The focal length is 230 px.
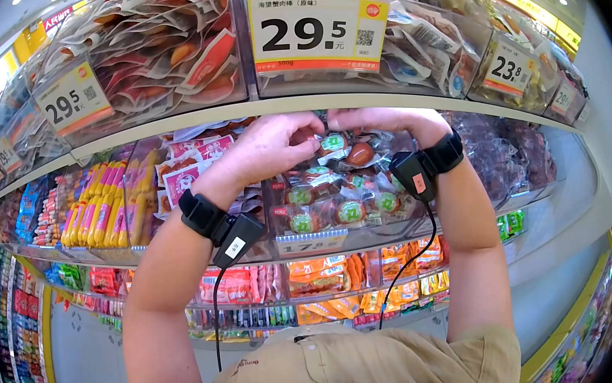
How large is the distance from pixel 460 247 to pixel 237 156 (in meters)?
0.30

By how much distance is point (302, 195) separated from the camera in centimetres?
29.7

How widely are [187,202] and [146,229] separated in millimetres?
187

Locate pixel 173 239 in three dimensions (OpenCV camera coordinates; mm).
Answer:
(-141, 51, 214)

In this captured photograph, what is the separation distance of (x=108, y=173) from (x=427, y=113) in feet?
1.90

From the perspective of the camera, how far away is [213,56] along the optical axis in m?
0.14

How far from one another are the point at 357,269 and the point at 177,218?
430 mm

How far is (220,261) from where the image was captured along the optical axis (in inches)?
9.48

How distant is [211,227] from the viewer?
234 millimetres

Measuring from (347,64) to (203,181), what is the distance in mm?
182

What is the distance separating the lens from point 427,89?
0.591 feet

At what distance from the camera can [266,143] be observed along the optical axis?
0.24 m

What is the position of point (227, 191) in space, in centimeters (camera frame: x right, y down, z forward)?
(-8.3, 0.0, 23.5)

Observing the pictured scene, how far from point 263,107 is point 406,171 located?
17.2 cm

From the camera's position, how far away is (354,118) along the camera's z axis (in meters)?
0.27

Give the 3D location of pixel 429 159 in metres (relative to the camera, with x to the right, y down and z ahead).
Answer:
(0.148, -0.038, 0.246)

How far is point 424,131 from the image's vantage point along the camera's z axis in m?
0.23

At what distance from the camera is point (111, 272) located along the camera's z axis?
0.48 metres
